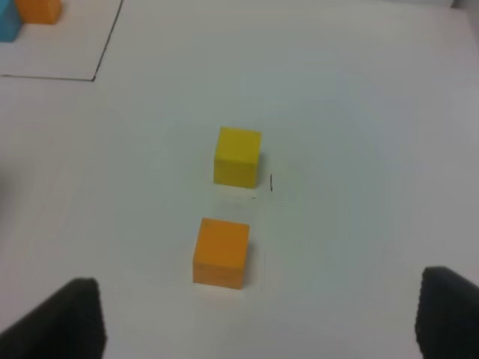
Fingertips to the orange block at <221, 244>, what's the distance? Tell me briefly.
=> Something like 24.8 cm.
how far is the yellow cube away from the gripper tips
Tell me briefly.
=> The yellow cube is 30.7 cm away.
